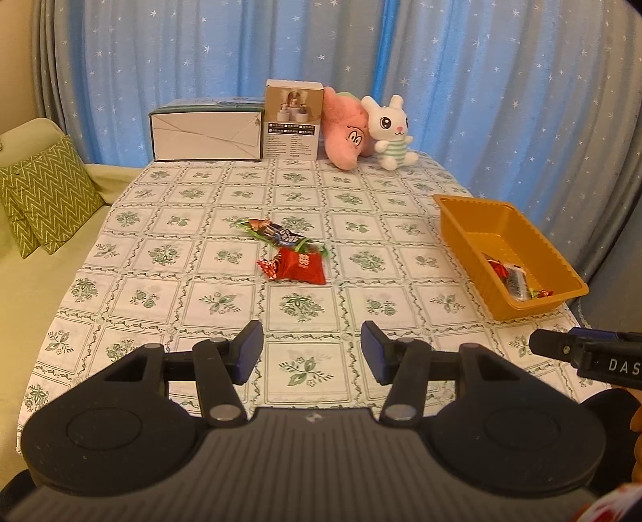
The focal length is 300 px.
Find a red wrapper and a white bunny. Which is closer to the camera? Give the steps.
Red wrapper: pixel (293, 265), depth ≈ 37.7 cm
White bunny: pixel (386, 122), depth ≈ 64.5 cm
Compare the depths: 37.7 < 64.5
Answer: red wrapper
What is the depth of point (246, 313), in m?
0.342
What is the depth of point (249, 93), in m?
0.916
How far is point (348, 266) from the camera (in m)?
0.425
